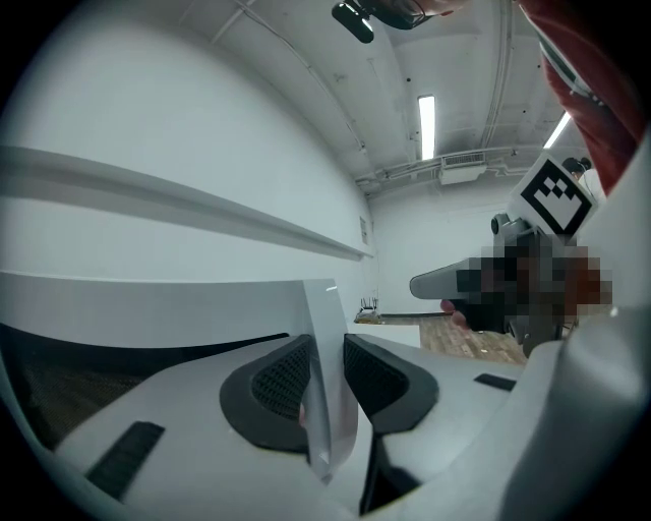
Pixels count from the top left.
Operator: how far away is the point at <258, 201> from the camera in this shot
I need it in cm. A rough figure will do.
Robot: ~96 cm.
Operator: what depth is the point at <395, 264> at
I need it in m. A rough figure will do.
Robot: ~3.41 m.
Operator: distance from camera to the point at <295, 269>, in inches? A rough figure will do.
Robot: ~55 in.
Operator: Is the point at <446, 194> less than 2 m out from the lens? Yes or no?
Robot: No.
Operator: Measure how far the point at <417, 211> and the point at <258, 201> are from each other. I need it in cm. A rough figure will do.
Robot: ~350 cm.
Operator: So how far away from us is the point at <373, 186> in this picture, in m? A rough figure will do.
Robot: ~3.36 m.
